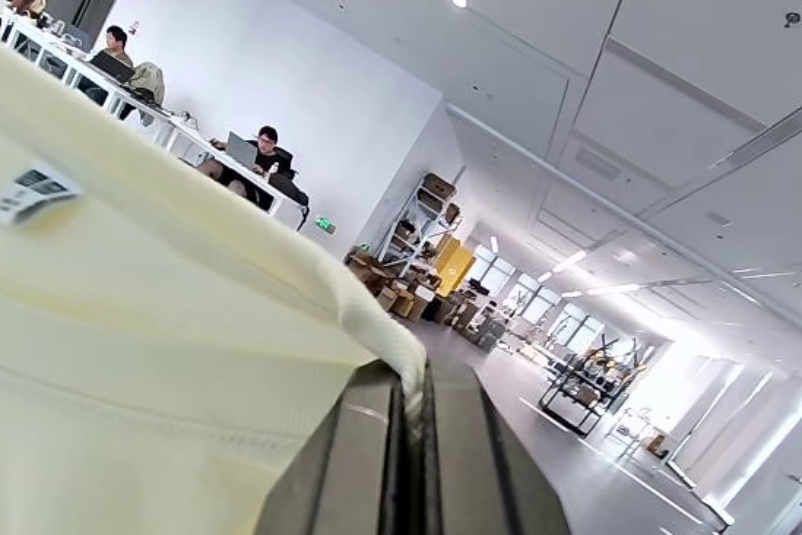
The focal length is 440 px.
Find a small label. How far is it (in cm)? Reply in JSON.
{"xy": [37, 189], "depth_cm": 12.9}
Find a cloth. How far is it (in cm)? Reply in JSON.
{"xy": [154, 339], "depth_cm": 12.1}
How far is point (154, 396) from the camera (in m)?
0.12
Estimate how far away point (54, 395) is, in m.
0.13
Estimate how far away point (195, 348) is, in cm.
11.5
